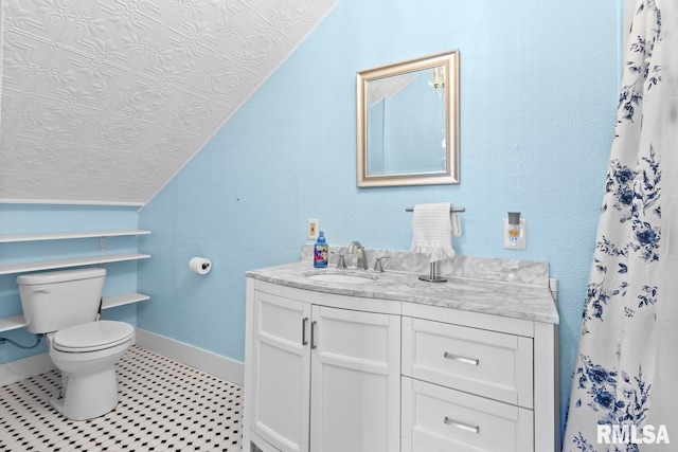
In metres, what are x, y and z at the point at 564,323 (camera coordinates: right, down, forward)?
(0.87, 0.38, 1.33)

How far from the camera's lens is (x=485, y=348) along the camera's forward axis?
104 centimetres

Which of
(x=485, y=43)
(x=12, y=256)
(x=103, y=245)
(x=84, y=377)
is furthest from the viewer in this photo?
(x=103, y=245)

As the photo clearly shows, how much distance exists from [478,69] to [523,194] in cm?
58

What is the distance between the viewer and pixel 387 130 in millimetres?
1726

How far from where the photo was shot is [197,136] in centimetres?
232

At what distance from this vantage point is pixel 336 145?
6.19 ft

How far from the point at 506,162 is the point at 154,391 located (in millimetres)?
2359

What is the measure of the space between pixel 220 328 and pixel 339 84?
5.70 feet

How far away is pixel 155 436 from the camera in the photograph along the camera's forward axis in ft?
5.59

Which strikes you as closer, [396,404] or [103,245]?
[396,404]

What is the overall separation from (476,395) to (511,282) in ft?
1.83

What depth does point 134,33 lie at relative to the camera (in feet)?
5.09

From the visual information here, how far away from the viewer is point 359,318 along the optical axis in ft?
4.07

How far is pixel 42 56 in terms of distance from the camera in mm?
1466

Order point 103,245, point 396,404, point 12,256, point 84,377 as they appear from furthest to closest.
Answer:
point 103,245, point 12,256, point 84,377, point 396,404

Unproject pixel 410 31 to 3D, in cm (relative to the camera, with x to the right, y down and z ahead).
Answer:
(35, -94, 166)

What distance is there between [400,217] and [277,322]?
0.77m

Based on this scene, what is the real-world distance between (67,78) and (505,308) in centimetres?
206

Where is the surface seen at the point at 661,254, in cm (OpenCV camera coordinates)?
(74, 7, 79)

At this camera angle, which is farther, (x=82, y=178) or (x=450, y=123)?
(x=82, y=178)

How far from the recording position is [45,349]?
2.38 m

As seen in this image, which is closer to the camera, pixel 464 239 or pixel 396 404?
pixel 396 404
